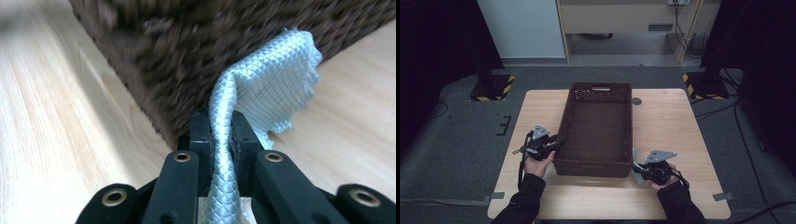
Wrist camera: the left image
real distance pixel (278, 75) to the quilted diamond texture located at (262, 93) ... 1.3 cm
real distance pixel (63, 147) to pixel (26, 111) ... 6.4 cm
real distance pixel (29, 173) to pixel (62, 30) ... 19.0 cm
real distance pixel (72, 124) to pixel (120, 115) ... 4.3 cm
larger camera distance pixel (26, 111) or the quilted diamond texture located at (262, 93) ... pixel (26, 111)
pixel (29, 173) range from camera ... 15.4 cm
pixel (62, 30) vs pixel (63, 147) depth delta ... 9.4 cm
sensor-to-pixel (278, 75) distance ... 10.6 cm
